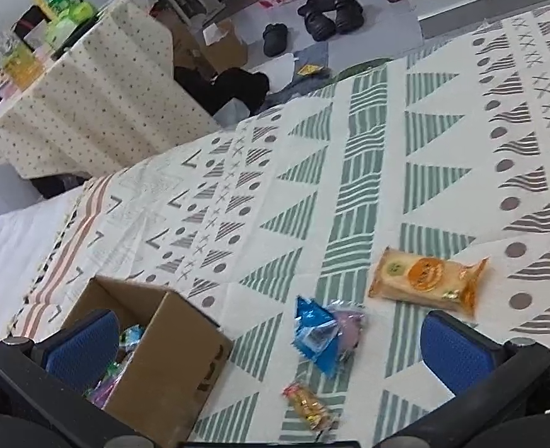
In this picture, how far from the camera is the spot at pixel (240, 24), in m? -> 2.570 m.
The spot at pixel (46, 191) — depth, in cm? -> 153.2 cm.
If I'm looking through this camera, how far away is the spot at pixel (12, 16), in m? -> 1.616 m.
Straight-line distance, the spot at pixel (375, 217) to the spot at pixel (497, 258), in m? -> 0.137 m.
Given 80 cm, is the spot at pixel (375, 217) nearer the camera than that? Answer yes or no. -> Yes.
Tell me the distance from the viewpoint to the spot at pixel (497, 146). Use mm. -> 403 mm.
